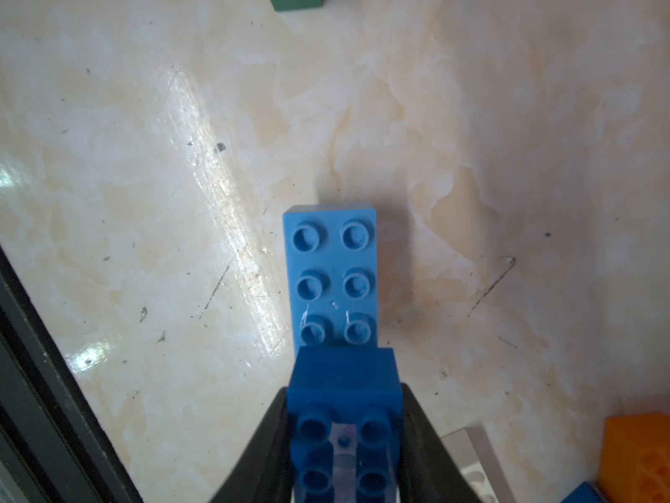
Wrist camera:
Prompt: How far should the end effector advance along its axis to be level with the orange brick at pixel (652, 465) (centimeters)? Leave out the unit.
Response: 2.1

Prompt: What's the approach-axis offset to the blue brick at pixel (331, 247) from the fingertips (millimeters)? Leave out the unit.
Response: 22

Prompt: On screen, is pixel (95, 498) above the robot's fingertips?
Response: no

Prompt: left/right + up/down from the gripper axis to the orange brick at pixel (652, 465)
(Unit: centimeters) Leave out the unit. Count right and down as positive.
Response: [+15.6, +7.1]

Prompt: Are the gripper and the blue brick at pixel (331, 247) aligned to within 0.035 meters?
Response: no

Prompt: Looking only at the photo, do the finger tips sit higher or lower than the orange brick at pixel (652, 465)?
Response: higher

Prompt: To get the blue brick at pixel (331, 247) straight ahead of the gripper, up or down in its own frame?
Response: up

